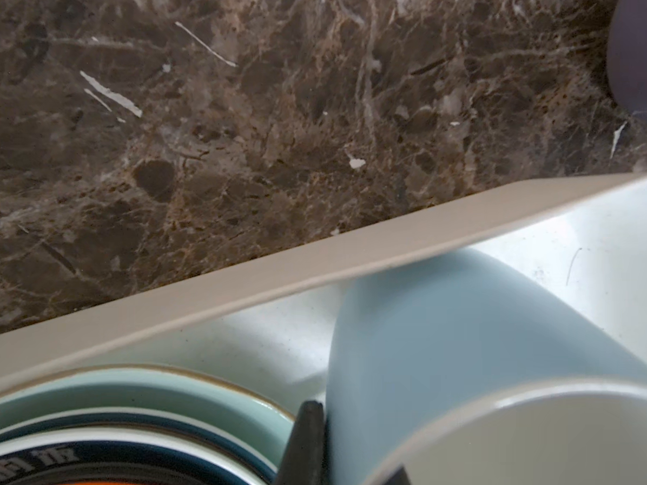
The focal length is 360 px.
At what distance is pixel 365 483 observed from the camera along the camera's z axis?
0.066m

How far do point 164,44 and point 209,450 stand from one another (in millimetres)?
147

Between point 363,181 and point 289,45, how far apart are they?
64mm

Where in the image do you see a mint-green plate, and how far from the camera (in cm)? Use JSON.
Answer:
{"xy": [160, 397], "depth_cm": 14.4}

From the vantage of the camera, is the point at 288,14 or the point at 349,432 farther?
the point at 288,14

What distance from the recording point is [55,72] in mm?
143

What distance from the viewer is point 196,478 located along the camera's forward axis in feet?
0.458

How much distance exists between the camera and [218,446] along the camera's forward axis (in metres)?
0.145

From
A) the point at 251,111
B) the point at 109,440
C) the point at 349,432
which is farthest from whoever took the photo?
the point at 251,111

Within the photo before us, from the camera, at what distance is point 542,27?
0.162 m

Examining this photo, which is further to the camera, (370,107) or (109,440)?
(370,107)

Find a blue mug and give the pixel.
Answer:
[470,329]

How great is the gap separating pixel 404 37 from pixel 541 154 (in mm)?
87

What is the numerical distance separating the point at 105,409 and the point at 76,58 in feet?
0.410

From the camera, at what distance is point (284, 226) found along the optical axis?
0.164 meters

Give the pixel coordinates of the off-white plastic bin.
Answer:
(273, 272)

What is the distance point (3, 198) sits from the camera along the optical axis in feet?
0.488

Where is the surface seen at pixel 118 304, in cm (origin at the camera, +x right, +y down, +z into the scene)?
(-8.2, 2.2, 15.2)

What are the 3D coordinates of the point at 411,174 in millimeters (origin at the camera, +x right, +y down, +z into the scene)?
(42, -30, 167)

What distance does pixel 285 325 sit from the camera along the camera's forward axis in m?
0.168
